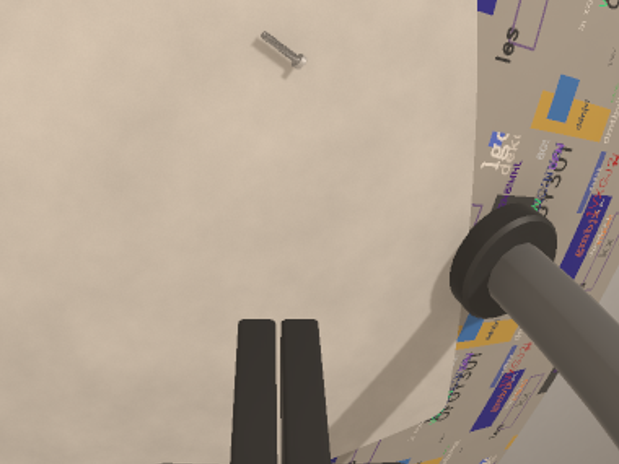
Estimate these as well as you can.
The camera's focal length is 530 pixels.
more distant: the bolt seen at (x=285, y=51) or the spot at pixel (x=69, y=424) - The spot at pixel (x=69, y=424).
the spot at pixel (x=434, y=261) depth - 35.9 cm.
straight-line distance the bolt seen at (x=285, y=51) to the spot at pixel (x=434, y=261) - 18.4 cm.
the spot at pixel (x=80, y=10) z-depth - 20.1 cm.
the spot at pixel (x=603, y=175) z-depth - 38.7 cm.
